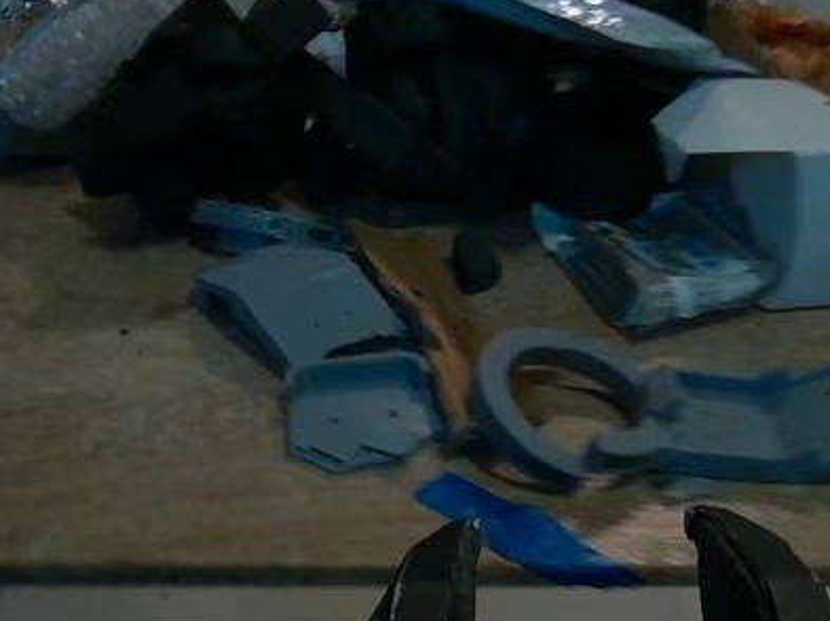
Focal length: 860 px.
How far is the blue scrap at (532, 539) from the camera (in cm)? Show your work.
True size ≈ 6.4 cm
Edge pixels: (421, 484), (625, 586)
Apparent size = √((625 − 421)² + (586 − 484)²) = 228 px
Depth = focal length × true size / apparent size = 860 × 6.4 / 228 = 24.1 cm
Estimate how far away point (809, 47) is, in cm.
44.0
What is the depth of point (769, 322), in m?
0.326
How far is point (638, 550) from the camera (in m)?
0.226
